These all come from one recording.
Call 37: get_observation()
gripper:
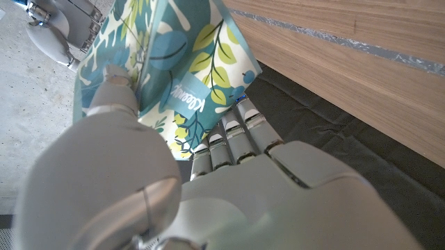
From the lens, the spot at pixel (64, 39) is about 28.5 cm away.
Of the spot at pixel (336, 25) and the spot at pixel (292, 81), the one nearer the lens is the spot at pixel (336, 25).
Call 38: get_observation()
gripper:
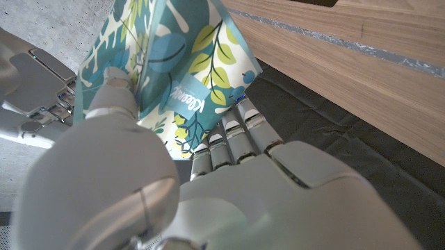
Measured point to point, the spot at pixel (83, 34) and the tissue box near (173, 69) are 84.5 cm apart.
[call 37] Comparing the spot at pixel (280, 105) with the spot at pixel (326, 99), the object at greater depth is the spot at pixel (280, 105).
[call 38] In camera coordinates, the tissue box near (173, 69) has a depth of 9.0 cm.
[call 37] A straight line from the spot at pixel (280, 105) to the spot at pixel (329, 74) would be 21.6 cm long.
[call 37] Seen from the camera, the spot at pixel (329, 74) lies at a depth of 37.6 cm.
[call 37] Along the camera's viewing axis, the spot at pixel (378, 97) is 31.3 cm out.
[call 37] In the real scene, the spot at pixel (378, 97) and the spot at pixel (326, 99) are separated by 17.6 cm, point to point.
